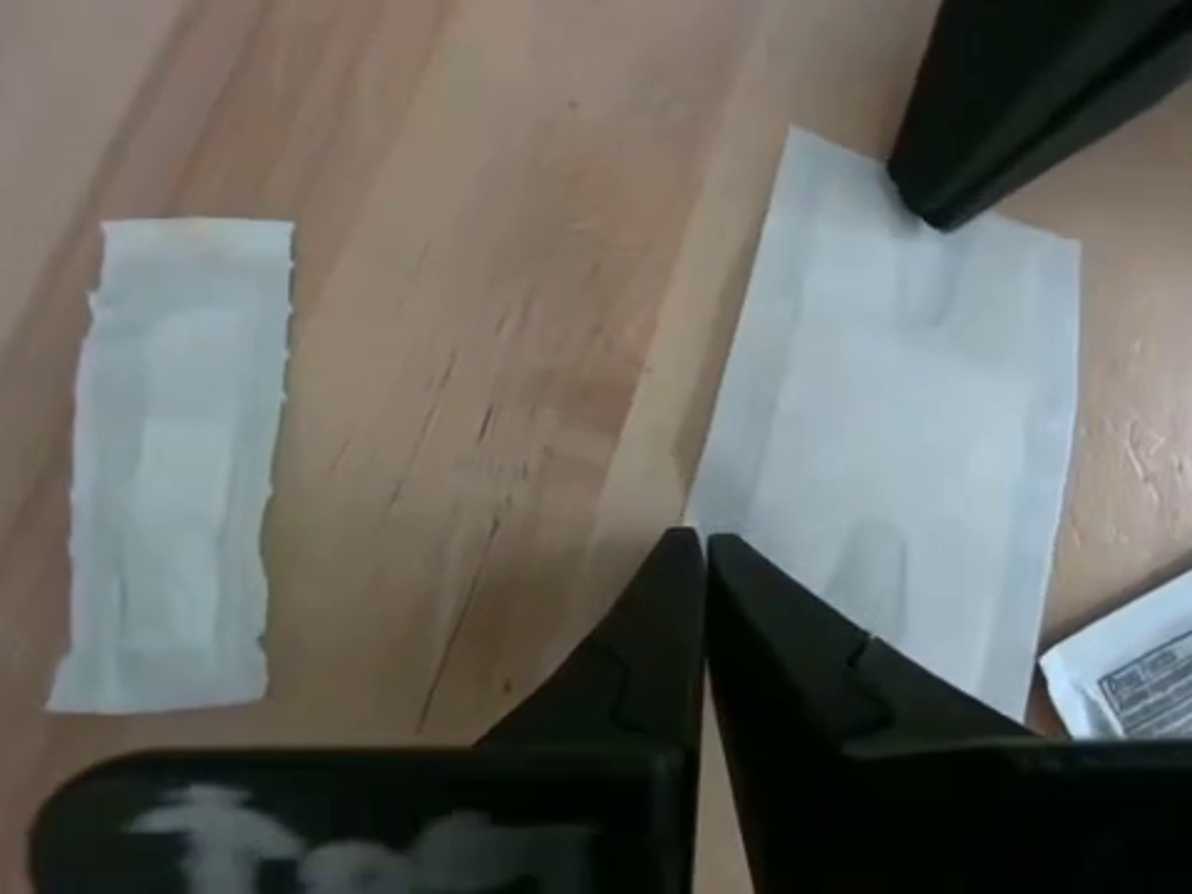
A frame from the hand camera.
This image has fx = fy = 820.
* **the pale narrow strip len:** 64 millimeters
